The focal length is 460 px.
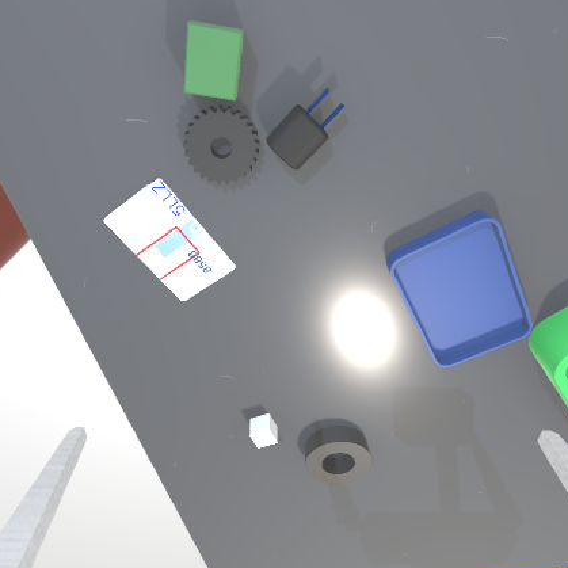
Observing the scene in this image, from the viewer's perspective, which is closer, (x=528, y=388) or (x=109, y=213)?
(x=109, y=213)

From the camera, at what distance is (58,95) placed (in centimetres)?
27.5

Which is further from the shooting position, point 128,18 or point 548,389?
point 548,389

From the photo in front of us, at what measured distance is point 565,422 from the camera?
0.44 meters

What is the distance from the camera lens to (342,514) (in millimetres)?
511

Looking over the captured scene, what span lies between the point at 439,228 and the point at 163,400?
0.28m

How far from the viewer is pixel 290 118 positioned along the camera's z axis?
0.888 feet

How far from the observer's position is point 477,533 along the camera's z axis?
539mm

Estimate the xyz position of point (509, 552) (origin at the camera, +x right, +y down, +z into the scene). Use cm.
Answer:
(27.5, 32.9, 56.3)

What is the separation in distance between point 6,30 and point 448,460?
50.6 cm

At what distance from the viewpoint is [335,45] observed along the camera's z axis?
268 millimetres

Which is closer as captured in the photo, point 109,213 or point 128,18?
point 128,18

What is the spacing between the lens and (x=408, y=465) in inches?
18.51

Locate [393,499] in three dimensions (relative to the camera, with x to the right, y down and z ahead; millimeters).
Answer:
(120, 236, 500)

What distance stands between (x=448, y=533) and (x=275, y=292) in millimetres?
393

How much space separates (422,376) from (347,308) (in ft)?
0.34

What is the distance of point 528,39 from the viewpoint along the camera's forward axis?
0.27 m
